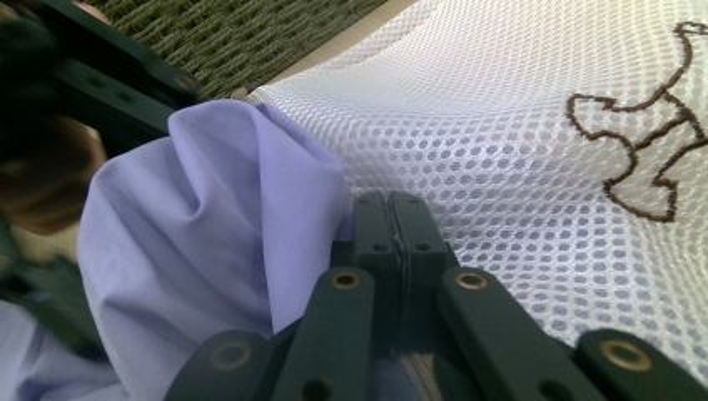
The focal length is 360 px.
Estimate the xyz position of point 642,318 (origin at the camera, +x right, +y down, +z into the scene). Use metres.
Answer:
(0.067, 0.027, 0.084)

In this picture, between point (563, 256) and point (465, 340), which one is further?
point (563, 256)

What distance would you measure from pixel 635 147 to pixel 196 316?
0.484ft

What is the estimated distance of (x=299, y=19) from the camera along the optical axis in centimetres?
26.4

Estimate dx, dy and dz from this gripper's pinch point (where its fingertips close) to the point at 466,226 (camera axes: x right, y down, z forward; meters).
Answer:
(0.028, 0.002, 0.005)

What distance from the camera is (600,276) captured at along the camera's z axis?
93mm

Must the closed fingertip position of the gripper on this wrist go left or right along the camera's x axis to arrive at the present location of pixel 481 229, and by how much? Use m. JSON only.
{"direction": "right", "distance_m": 0.032}

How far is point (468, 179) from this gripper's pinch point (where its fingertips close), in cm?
3.2

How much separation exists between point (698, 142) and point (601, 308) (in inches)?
2.04

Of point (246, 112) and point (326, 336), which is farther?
point (246, 112)

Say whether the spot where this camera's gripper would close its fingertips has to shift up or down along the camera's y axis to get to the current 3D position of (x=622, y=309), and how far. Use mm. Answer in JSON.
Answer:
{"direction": "down", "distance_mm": 20}

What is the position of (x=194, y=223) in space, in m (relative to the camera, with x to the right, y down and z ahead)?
(-0.038, 0.006, 0.087)

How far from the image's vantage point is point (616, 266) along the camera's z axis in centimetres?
9.2

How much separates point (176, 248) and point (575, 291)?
101 mm

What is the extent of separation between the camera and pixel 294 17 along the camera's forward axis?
0.858ft

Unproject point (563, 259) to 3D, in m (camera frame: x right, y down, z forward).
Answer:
(0.058, 0.017, 0.100)

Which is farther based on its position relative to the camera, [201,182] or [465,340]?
[201,182]

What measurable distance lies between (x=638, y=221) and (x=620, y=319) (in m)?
0.029

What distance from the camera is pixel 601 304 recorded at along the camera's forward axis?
0.290 ft

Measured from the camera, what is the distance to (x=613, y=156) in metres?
0.112

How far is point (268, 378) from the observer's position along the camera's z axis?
0.054 metres

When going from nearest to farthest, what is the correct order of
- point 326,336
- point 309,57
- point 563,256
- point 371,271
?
point 326,336, point 371,271, point 563,256, point 309,57

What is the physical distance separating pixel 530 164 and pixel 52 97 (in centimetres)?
15.0

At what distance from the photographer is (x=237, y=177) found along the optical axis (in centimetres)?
9.5

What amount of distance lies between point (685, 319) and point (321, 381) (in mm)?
86

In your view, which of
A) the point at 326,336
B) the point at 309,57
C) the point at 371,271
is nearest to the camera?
the point at 326,336

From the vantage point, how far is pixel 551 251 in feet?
0.340
